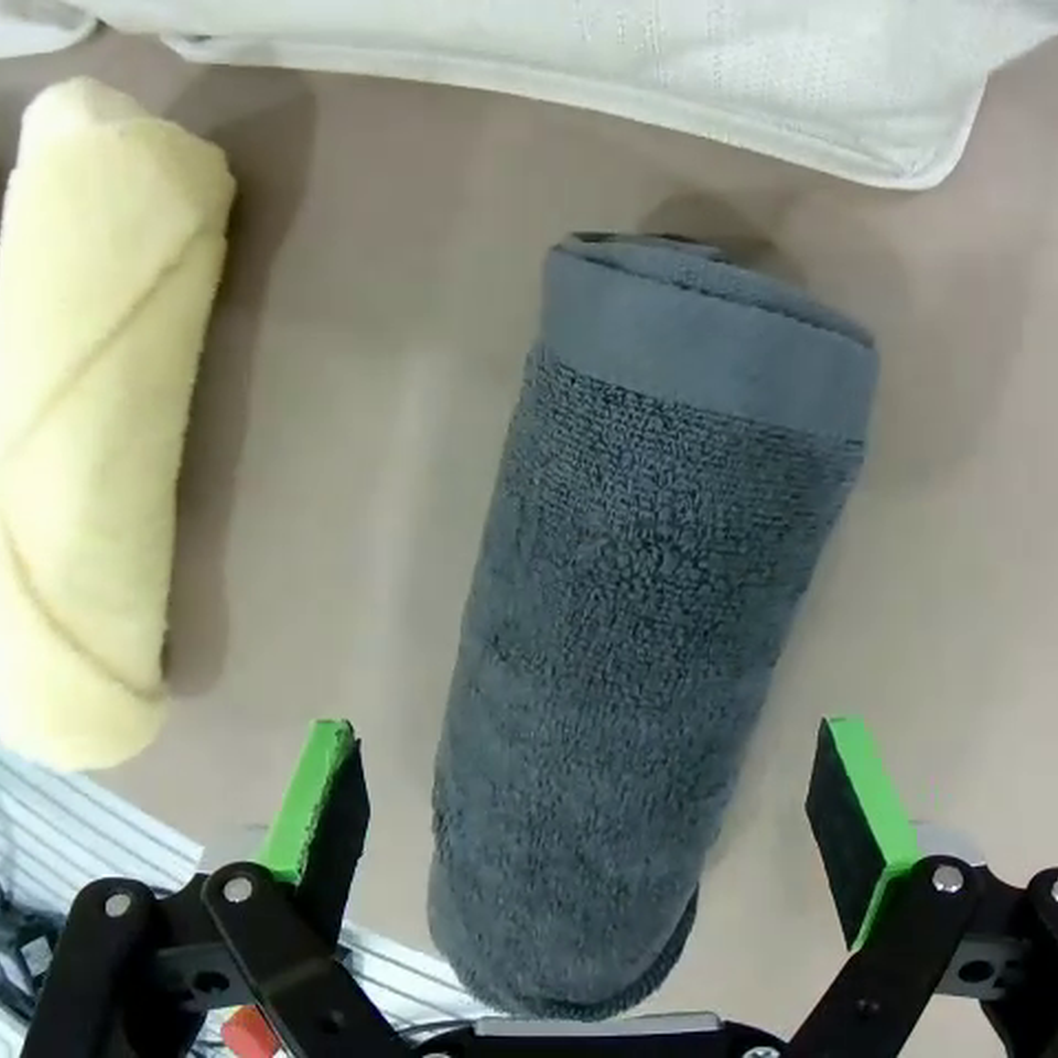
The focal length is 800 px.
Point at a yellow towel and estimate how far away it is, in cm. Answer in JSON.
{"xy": [111, 243], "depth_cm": 18.1}
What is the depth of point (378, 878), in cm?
28.2
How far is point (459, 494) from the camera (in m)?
0.242
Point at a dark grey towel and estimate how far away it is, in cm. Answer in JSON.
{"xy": [684, 446], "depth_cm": 14.7}
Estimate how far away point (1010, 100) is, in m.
0.186
